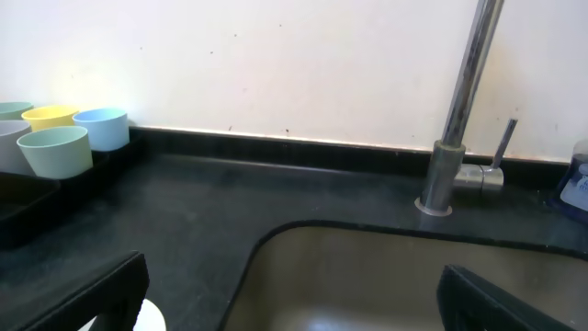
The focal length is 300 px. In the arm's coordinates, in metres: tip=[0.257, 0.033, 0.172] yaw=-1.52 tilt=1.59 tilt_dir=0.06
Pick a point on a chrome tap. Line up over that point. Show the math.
Chrome tap: pixel (464, 101)
Where the gripper would land: below the picture
Offset right in the picture ~ 0.187 m
Offset up in the picture ~ 0.269 m
Picture right, in the arm's axes = (cos(yaw), sin(yaw)) = (cos(-1.52), sin(-1.52)) = (0.051, -0.999)
Picture up, in the arm's axes = (-sin(yaw), cos(yaw)) = (0.999, 0.051)
Move = offset right * picture right + offset up * picture up = 0.187 * (0.051, -0.999) + 0.269 * (0.999, 0.051) = (0.278, -0.173) m
Goal = tip + move = (0.257, 0.033) + (0.278, -0.173) = (0.535, -0.140) m
Length of the move = sqrt(0.278**2 + (-0.173)**2) = 0.327 m
Lined up before the move (within 0.02 m)? 0.327 >= 0.02, so no
